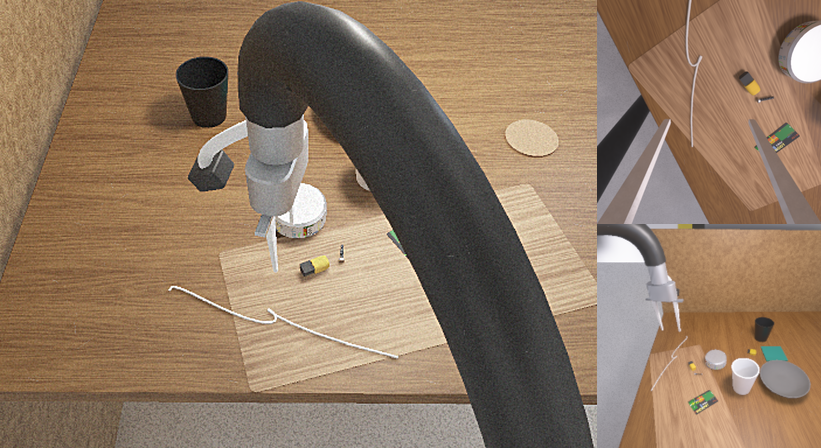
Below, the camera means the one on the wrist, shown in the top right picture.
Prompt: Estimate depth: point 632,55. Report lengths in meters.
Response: 0.236 meters

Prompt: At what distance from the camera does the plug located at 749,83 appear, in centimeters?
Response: 25.2 centimeters

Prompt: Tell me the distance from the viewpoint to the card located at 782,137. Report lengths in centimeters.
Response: 33.1 centimeters

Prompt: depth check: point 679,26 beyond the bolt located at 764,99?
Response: no

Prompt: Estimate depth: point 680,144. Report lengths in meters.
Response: 0.325 meters

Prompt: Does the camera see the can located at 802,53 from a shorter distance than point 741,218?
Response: yes

